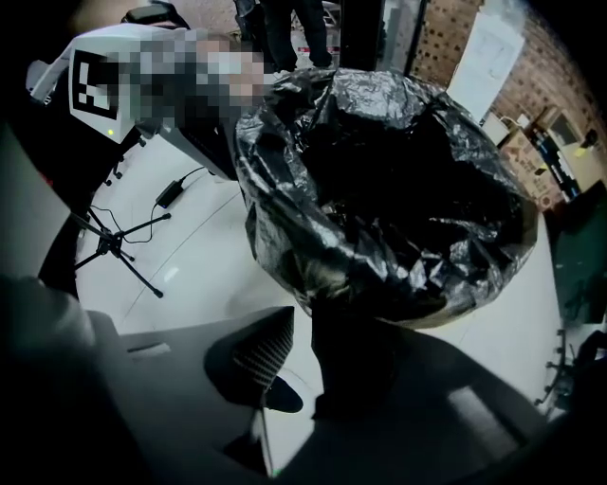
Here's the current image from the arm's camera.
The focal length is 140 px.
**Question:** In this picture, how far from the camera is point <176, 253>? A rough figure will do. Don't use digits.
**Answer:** three hundred eighty-six millimetres

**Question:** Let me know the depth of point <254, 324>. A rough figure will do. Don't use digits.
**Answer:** seventy millimetres

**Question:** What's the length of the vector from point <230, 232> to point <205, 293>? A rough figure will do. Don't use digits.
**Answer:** one hundred eighty-nine millimetres

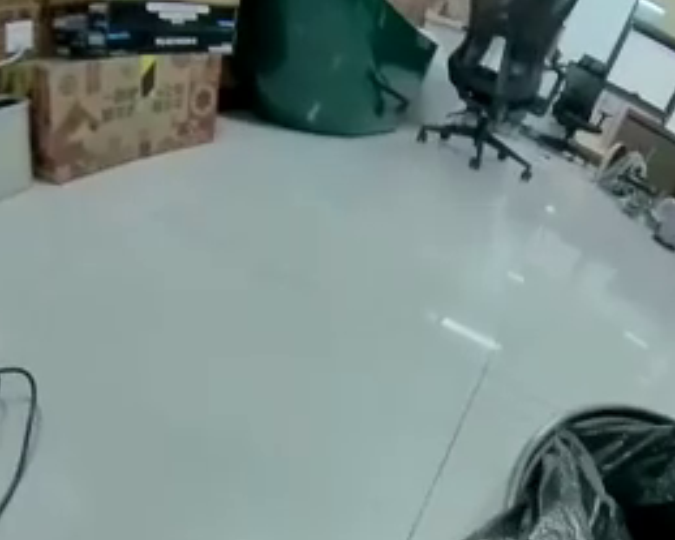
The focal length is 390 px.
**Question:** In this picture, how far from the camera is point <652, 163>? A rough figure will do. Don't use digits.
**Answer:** three thousand two hundred thirty-nine millimetres

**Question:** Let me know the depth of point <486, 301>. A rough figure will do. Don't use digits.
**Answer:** eight hundred ninety-three millimetres

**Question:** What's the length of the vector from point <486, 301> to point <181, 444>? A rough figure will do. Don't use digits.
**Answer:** seven hundred ten millimetres

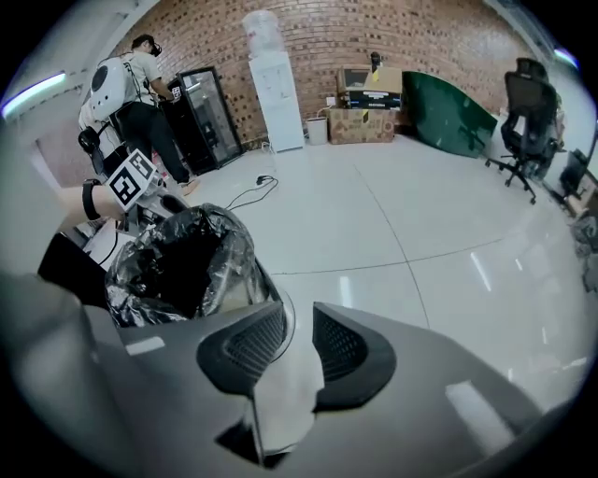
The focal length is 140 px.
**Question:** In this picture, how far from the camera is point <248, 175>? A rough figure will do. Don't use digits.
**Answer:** one thousand twenty-five millimetres

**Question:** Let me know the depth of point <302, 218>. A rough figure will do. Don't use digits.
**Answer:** five hundred eighty-four millimetres

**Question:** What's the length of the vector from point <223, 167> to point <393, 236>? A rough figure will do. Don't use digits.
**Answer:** one thousand six hundred thirty millimetres

